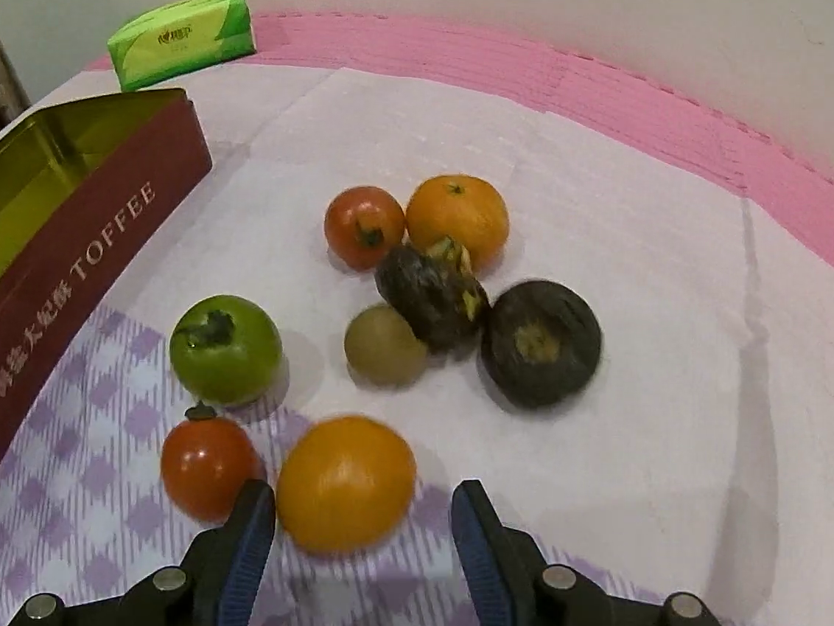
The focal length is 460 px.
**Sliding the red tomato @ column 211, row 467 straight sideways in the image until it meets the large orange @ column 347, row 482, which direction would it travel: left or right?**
right

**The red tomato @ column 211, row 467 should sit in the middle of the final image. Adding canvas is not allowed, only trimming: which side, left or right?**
right

